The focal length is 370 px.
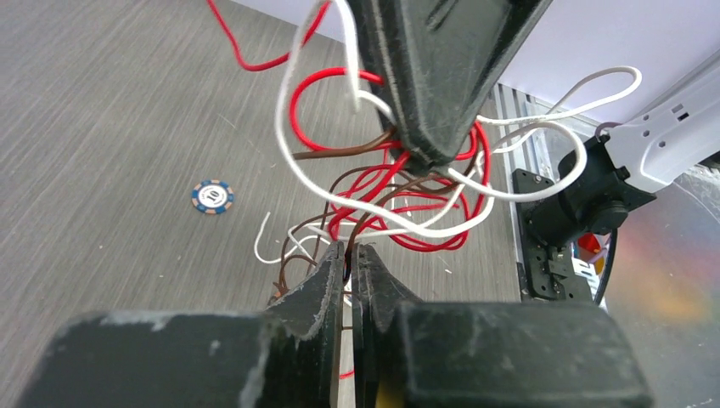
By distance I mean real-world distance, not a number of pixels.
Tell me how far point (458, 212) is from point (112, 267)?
37.9 cm

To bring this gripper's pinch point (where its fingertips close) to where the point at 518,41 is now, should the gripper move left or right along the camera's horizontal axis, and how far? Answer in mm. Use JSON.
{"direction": "right", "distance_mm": 50}

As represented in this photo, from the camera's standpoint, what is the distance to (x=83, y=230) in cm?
32.1

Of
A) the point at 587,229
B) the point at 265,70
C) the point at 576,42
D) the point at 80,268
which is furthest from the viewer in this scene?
the point at 576,42

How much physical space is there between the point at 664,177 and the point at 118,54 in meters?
0.61

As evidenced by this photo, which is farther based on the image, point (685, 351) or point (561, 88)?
point (561, 88)

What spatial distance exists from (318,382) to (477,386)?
0.04m

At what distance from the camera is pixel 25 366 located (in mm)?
262

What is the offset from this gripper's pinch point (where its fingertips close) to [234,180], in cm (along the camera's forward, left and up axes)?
(24.7, 13.2, 4.5)

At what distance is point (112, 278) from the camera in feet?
1.01

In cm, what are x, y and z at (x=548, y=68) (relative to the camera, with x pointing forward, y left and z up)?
(64.6, -33.5, 24.2)

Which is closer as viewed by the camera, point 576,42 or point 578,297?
point 578,297

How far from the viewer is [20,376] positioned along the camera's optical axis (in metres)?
0.26

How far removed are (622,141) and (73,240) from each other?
20.84 inches

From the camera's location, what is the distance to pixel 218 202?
0.37 meters

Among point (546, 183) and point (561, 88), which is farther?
point (561, 88)

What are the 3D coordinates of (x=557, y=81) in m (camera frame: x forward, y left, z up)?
(0.664, -0.360, 0.225)

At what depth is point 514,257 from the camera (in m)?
0.47

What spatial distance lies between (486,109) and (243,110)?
40.0 cm

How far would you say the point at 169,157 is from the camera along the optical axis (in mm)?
385

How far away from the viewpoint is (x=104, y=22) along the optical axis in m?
0.46

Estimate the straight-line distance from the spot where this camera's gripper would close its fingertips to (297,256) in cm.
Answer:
23.2

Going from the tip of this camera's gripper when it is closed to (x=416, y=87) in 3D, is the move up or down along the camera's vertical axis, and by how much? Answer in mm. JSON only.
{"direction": "up", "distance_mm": 47}

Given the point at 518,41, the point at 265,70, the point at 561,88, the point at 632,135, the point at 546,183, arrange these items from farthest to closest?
the point at 561,88 > the point at 546,183 > the point at 265,70 > the point at 632,135 > the point at 518,41

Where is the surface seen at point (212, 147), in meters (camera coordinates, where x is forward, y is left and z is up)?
(0.410, 0.165, 0.064)

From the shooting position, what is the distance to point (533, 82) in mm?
670

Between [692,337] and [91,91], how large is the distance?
804 mm
